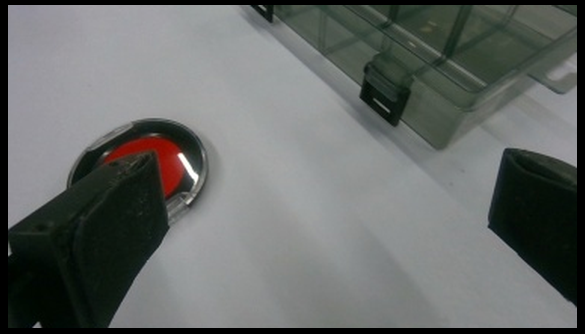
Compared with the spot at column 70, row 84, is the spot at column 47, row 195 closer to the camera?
Yes
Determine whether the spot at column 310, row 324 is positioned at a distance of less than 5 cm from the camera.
No
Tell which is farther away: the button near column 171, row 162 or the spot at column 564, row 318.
button near column 171, row 162
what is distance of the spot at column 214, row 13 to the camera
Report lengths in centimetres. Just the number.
23.9
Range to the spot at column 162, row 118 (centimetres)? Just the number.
18.1
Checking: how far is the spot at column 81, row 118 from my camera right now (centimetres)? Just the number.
18.2
